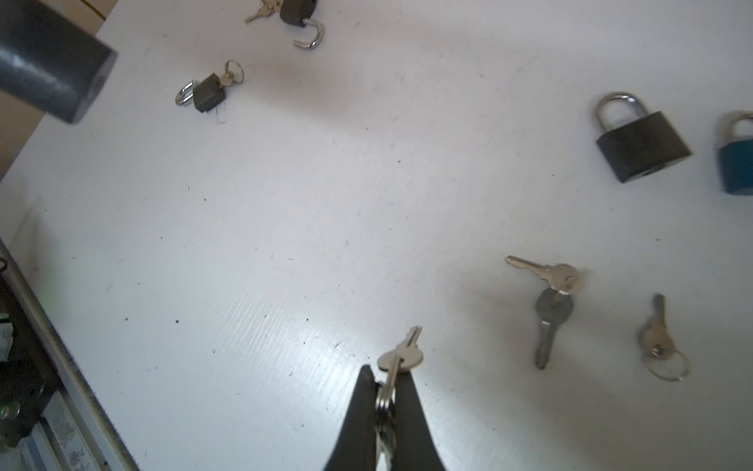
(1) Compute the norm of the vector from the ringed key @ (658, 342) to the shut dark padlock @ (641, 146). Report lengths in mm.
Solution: ~98 mm
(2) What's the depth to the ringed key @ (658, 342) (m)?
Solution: ~0.133 m
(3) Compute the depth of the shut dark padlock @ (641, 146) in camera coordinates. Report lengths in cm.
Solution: ~14.6 cm
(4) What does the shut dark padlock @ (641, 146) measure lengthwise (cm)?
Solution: ~5.7 cm
